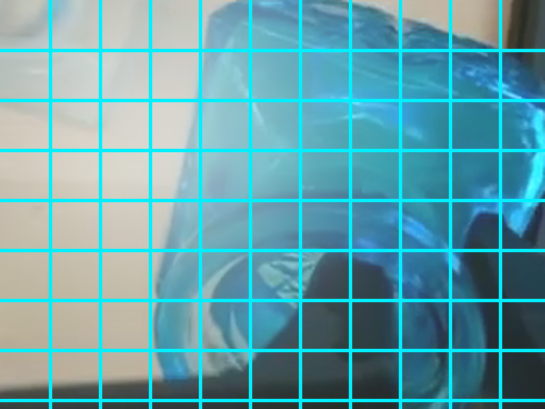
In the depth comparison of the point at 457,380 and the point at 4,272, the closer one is the point at 457,380.
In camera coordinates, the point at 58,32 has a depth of 0.21 m.
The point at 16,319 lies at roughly 0.24 m from the camera.
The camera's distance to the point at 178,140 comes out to 0.23 m.
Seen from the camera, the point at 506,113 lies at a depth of 0.10 m.
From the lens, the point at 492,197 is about 0.10 m away.
